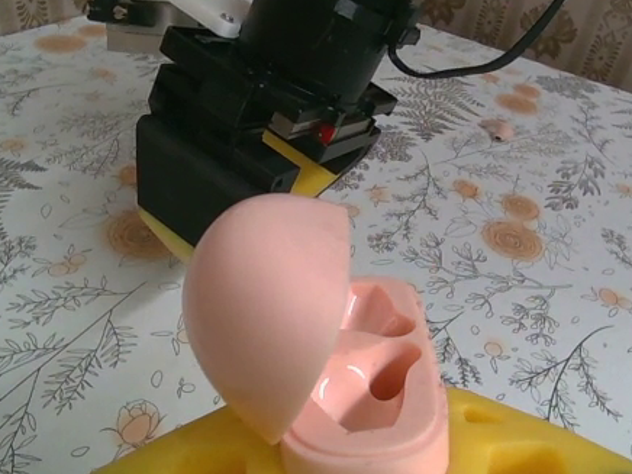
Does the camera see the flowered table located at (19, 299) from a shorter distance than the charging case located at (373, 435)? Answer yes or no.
No

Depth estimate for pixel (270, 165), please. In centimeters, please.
Around 20.9 centimeters

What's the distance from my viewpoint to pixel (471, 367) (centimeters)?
Around 27.0 centimeters

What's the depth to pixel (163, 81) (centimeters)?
Around 21.4 centimeters

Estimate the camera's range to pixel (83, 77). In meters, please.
Around 0.449 meters

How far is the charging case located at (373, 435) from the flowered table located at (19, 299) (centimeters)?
Around 25.4 centimeters

